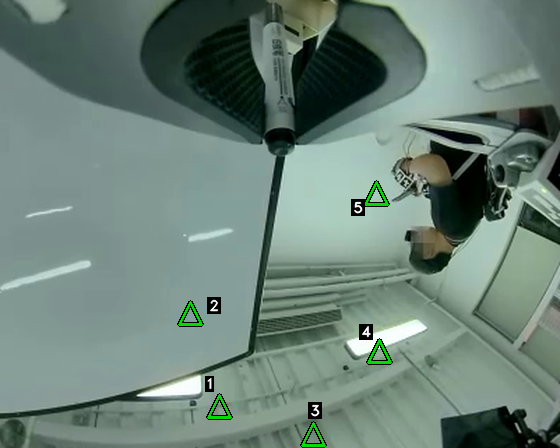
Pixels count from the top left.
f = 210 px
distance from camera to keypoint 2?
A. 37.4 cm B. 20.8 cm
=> A. 37.4 cm
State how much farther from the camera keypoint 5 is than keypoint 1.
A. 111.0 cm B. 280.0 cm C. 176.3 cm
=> C. 176.3 cm
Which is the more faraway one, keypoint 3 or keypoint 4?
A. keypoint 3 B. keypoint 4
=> B. keypoint 4
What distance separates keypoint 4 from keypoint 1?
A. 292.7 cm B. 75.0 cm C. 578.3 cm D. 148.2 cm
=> D. 148.2 cm
